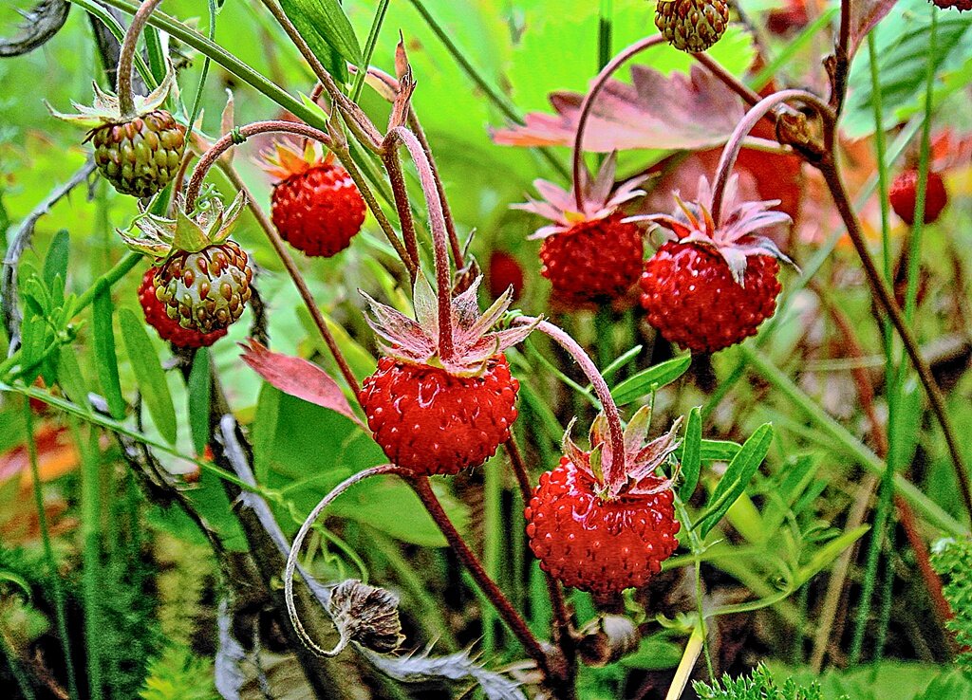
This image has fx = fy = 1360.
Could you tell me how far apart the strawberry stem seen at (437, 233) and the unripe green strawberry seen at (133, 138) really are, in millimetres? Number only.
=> 25
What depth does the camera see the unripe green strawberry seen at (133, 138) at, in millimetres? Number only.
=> 105
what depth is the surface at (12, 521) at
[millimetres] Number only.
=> 177
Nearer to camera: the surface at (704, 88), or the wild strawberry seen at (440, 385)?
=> wild strawberry seen at (440, 385)
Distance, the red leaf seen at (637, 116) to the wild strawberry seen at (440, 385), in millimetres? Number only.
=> 67
